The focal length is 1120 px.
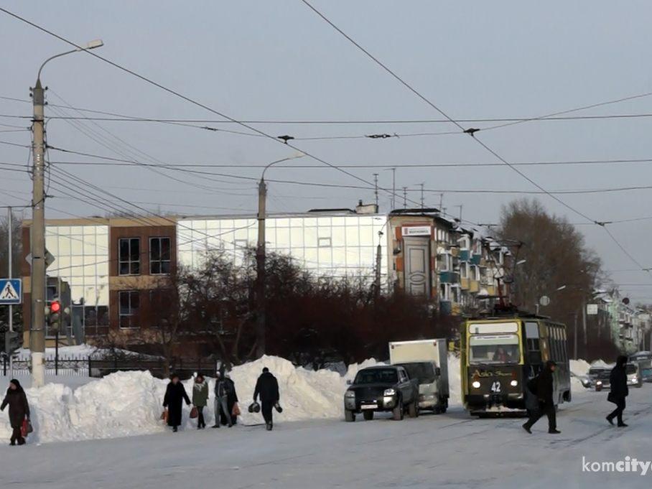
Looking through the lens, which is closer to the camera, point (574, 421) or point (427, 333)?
point (574, 421)

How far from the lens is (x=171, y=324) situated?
51083mm

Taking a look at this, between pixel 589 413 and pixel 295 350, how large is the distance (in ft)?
72.3

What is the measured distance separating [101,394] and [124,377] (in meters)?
1.15

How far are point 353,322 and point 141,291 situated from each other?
57.2 feet

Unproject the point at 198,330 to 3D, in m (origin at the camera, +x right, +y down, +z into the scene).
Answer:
(-5.89, 3.98, 51.93)

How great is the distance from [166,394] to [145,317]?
28.1 m

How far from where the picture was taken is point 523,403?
3272cm

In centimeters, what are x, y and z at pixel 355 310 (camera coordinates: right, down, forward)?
(144, 328, 5582)

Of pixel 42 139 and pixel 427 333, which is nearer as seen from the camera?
pixel 42 139

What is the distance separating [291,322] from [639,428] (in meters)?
28.1

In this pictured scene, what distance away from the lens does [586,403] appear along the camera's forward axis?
45.0 metres

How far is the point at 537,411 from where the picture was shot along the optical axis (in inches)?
991

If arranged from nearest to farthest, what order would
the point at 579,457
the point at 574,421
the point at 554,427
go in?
1. the point at 579,457
2. the point at 554,427
3. the point at 574,421

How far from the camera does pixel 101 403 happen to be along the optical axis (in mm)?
29121

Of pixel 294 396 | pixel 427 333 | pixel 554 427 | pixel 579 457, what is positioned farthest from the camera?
pixel 427 333

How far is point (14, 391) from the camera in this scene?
23414mm

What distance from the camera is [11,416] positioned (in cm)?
2348

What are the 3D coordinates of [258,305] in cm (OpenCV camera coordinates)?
(-223, 203, 3736)

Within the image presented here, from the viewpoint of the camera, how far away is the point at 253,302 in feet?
157

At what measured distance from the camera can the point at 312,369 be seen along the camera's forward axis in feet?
184

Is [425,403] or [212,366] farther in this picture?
[212,366]

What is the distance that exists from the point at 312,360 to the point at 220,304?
772 cm
